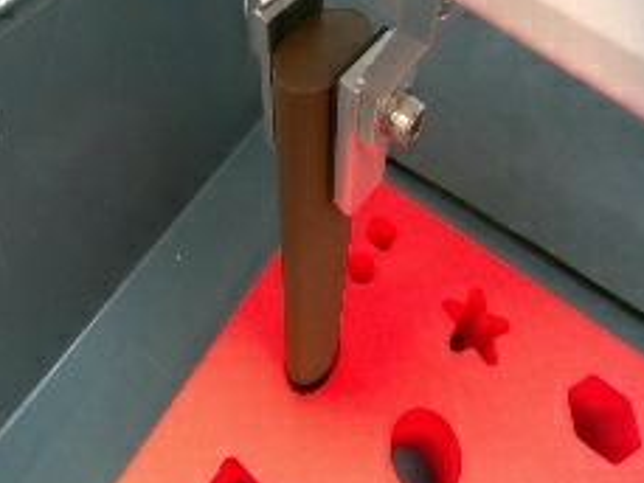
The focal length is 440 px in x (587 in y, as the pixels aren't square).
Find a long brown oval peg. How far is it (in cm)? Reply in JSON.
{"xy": [310, 63], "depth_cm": 11.6}
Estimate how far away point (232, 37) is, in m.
0.35
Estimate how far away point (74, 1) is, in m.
0.25
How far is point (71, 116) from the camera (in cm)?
26.9
